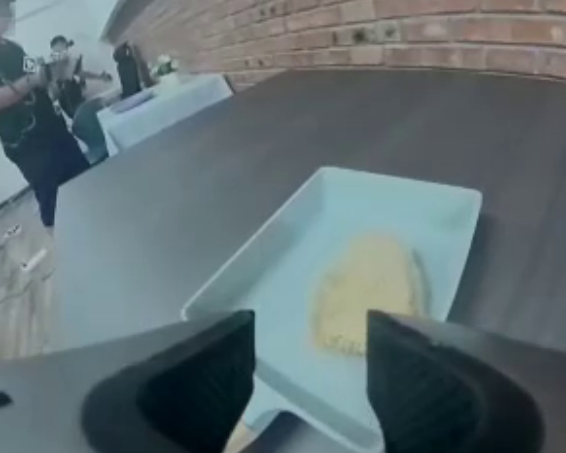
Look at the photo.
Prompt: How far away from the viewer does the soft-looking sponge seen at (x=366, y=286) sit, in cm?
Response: 20.4cm

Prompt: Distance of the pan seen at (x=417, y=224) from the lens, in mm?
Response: 245mm

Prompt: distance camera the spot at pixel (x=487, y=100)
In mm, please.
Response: 379mm

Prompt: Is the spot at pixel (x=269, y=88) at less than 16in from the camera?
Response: No

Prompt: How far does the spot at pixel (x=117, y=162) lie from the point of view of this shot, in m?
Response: 0.654m

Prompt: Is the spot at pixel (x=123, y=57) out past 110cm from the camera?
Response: Yes

